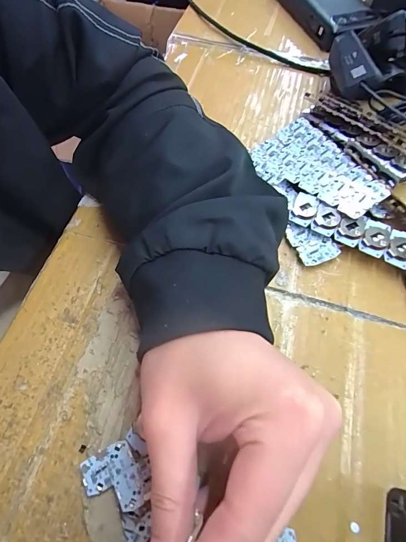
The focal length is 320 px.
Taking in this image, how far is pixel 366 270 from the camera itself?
0.857 feet

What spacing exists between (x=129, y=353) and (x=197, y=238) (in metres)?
0.099

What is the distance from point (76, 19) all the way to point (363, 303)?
27.0 centimetres

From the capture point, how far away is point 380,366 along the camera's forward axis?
0.230m

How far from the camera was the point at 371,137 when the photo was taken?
301mm

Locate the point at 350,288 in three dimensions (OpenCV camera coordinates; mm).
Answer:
(106, 10, 253)

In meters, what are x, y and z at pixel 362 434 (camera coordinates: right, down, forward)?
(0.091, 0.094, 0.212)

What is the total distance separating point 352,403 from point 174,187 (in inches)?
6.82

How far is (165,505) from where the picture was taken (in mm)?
133

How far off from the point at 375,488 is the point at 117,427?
0.148 metres

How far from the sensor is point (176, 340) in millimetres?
149

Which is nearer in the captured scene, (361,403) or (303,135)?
(361,403)

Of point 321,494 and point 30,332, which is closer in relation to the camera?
point 321,494

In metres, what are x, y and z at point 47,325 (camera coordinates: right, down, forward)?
(-0.111, 0.037, 0.219)

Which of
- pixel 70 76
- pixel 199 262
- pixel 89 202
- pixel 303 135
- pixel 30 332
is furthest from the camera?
pixel 303 135

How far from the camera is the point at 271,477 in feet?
0.390

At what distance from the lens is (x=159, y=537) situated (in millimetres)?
131

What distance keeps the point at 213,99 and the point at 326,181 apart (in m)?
0.169

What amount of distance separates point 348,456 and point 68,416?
0.550ft

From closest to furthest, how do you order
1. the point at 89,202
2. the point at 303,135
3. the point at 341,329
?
the point at 341,329
the point at 89,202
the point at 303,135

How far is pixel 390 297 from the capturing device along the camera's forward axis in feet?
0.829

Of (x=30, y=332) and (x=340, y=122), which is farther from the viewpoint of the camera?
(x=340, y=122)

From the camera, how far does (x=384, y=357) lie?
23.3 cm
